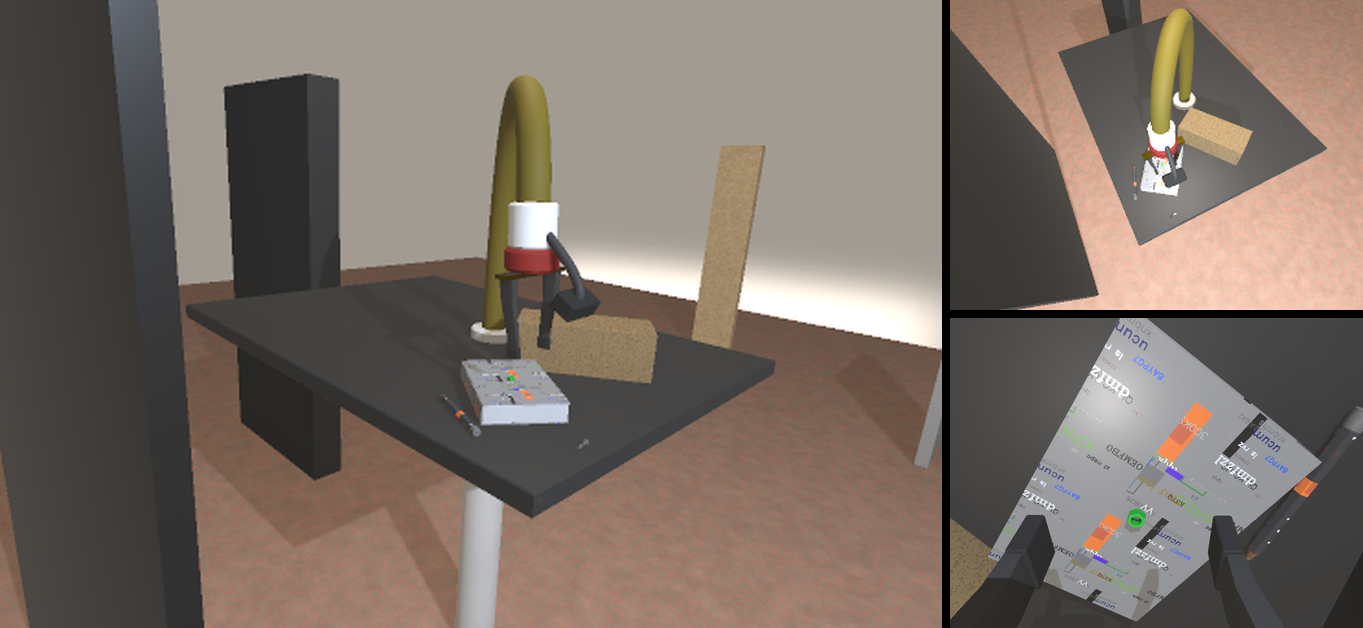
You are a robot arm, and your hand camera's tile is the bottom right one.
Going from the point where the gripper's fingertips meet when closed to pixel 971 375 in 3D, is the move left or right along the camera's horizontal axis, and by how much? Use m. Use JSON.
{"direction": "left", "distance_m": 0.094}

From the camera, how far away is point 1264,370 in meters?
0.146

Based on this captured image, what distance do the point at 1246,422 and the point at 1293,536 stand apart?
0.390ft

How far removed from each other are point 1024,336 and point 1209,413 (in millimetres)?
104

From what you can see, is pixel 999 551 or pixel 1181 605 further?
pixel 1181 605

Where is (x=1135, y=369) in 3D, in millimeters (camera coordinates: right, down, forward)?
(-9, -46, 120)

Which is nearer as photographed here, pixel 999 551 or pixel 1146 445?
pixel 1146 445

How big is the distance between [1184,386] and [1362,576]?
77.9 cm

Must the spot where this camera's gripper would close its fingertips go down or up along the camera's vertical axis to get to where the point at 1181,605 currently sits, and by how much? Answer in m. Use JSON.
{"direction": "down", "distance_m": 0.099}

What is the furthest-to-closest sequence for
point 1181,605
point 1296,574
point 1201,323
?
point 1181,605, point 1296,574, point 1201,323

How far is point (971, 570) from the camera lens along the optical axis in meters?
0.196

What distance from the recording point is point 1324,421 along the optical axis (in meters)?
0.159

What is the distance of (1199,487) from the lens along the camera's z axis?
0.491 ft

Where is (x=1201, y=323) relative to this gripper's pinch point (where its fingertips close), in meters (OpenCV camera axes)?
(0.032, -0.098, 0.035)

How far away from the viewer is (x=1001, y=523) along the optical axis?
204 millimetres

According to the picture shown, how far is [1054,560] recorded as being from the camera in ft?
0.596

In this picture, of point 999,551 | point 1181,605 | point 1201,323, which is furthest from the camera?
point 1181,605

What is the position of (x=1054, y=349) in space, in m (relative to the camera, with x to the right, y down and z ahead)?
(-0.054, -0.066, 0.143)

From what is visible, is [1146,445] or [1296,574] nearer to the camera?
[1146,445]

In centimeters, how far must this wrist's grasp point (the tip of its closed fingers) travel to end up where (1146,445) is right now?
5.3

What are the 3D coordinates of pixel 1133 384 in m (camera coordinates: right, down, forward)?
(-0.011, -0.040, 0.123)

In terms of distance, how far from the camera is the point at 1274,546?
0.210 m

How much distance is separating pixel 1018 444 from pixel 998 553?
0.074 metres

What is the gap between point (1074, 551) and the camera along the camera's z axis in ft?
0.579

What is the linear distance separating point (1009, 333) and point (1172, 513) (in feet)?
0.430

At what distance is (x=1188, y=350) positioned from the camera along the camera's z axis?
5.58 inches

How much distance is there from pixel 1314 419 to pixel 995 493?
0.707 feet
